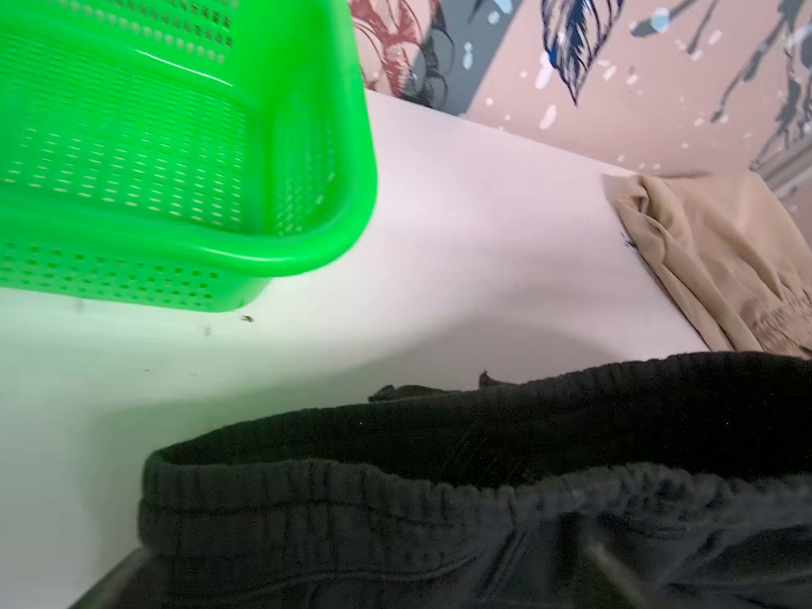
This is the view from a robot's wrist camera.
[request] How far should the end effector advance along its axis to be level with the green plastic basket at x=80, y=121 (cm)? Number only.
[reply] 23.2
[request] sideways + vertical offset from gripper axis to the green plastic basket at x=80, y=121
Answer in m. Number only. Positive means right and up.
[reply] [-0.173, 0.071]
